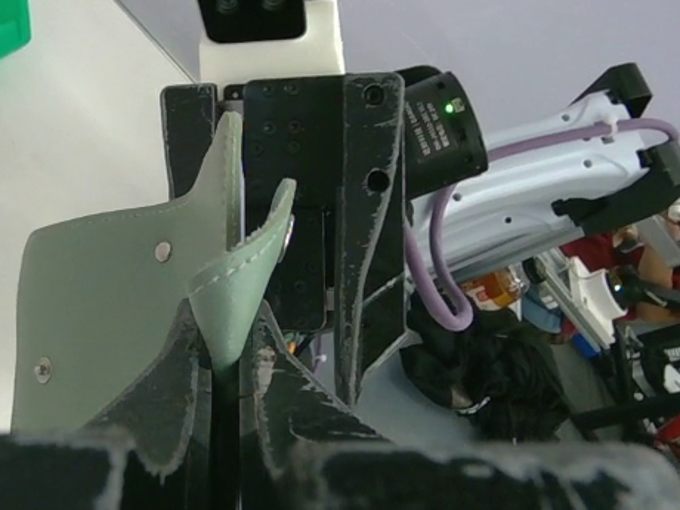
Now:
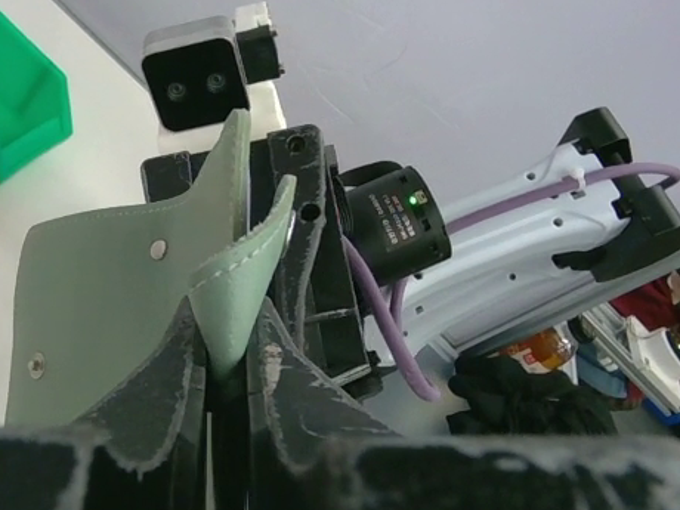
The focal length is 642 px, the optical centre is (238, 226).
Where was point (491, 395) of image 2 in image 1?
[444, 330]
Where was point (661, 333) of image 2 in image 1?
[601, 274]
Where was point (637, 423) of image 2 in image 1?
[564, 355]
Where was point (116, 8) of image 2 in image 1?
out of view
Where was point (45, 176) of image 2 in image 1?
out of view
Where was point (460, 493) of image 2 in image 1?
on the gripper
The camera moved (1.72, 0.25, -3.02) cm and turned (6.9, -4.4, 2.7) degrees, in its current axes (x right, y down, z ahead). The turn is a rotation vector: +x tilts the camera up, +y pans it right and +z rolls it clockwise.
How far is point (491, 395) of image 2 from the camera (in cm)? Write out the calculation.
Same point in image 1: (444, 330)
Lens distortion: small
Without the rotation = (444, 330) rotated by (-6.9, 4.4, -2.7) degrees = (513, 404)
Disparity in x = 513 - 491 = 22 px
Pixels from centre = 513 - 238 = 275 px
Depth = (focal length * move right - pixels from centre * move ahead) / disparity = (642 * 1.72 - 275 * (-3.02)) / 22 = (1104.24 - (-830.5)) / 22 = 1934.74 / 22 = 87.9 cm
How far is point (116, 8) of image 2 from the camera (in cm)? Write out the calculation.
Same point in image 1: out of view, so can't triangulate
Estimated depth: about 88.6 cm
